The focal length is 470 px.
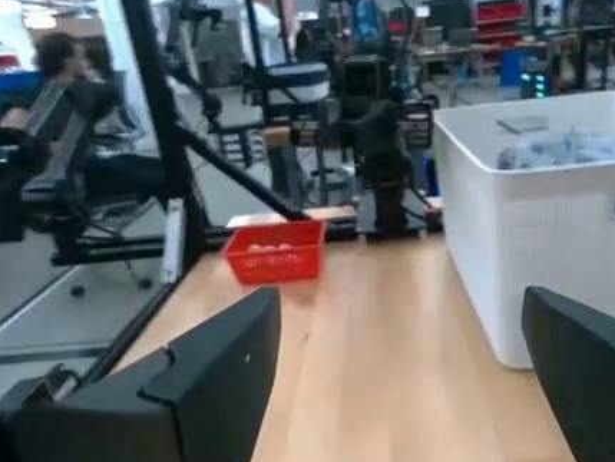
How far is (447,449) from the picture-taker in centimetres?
38.4

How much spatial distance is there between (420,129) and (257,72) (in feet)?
5.61

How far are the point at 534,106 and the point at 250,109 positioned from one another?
5.697 feet

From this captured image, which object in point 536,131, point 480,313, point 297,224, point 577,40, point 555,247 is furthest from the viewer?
point 577,40

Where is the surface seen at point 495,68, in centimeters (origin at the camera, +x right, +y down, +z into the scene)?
(208.2, -180.7, 492.5)

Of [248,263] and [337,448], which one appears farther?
[248,263]

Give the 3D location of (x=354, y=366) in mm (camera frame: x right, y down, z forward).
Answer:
(53, 149, 509)

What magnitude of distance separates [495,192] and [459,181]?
150 mm

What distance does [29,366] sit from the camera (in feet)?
7.21

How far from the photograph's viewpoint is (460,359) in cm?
48.7

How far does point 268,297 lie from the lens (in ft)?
0.33

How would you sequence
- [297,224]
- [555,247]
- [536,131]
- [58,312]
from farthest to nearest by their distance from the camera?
[58,312] → [297,224] → [536,131] → [555,247]

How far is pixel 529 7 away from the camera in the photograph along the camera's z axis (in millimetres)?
4735

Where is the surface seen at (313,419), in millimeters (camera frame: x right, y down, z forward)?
(7, 180, 446)

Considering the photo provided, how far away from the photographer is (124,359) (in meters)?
0.60

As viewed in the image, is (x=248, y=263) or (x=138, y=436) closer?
(x=138, y=436)

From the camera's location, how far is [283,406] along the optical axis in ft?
1.54

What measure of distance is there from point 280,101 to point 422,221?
5.212ft

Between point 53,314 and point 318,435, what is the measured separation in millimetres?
2599

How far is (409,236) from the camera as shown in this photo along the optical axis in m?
0.81

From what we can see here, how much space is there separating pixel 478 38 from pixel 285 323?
514.9 cm

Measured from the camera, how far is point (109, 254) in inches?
35.93

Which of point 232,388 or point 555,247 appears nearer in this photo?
point 232,388
